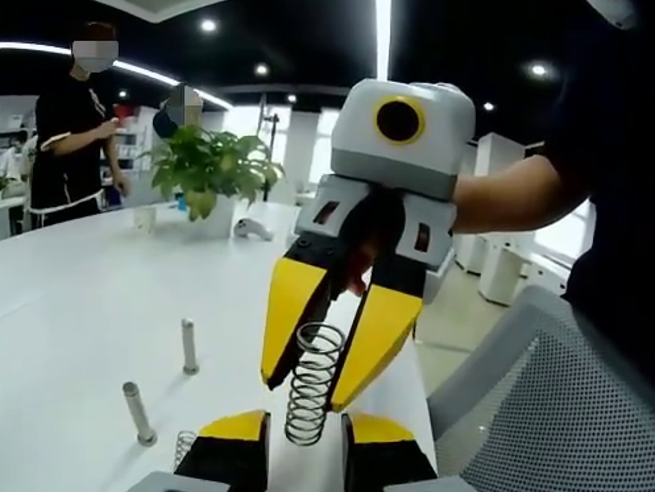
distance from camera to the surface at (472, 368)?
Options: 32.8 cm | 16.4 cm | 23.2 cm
23.2 cm
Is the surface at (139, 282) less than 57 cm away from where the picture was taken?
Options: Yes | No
Yes
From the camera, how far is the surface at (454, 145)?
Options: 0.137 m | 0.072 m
0.137 m
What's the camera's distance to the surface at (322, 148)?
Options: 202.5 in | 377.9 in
202.5 in
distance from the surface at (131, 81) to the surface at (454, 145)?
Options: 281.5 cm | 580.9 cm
580.9 cm
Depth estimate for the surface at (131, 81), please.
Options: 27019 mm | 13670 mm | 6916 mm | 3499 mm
3499 mm
